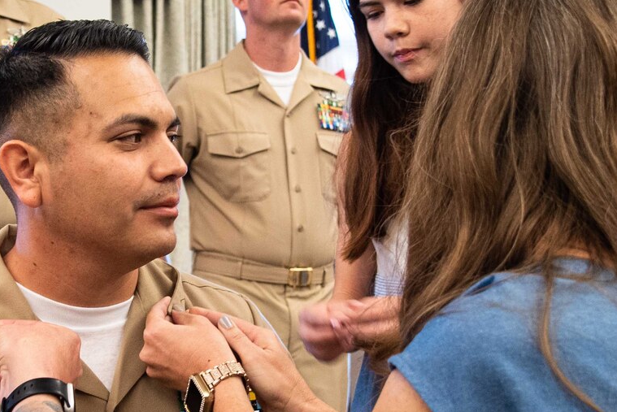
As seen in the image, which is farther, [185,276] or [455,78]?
[185,276]

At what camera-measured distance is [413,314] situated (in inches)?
45.4

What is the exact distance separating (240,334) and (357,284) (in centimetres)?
78

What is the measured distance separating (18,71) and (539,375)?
1161 millimetres

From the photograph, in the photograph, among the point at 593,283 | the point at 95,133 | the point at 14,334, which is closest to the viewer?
the point at 593,283

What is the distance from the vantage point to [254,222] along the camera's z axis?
3.54 meters

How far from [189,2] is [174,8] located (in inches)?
4.4

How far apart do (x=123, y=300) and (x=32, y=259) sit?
173 millimetres

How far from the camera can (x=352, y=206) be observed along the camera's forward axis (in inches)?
86.4

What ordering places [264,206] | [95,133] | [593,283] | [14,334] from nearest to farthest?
[593,283]
[14,334]
[95,133]
[264,206]

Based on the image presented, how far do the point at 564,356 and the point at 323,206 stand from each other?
2.69 metres

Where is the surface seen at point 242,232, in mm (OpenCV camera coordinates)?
(-237, 97, 3523)

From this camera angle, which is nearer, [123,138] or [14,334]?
[14,334]

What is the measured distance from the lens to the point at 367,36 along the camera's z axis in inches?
92.3

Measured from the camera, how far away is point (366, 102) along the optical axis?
2.27m

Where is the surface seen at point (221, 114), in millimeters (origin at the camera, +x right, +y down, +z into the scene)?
(-327, -338, 3706)

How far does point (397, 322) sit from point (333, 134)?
2.21m

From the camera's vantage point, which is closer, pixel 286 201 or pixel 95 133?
pixel 95 133

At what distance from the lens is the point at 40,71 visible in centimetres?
174

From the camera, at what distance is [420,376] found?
3.28 ft

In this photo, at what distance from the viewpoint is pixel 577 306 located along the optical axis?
1.02 m

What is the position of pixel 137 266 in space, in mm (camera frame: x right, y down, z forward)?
(-300, 107, 1709)

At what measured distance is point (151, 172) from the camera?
5.55 feet
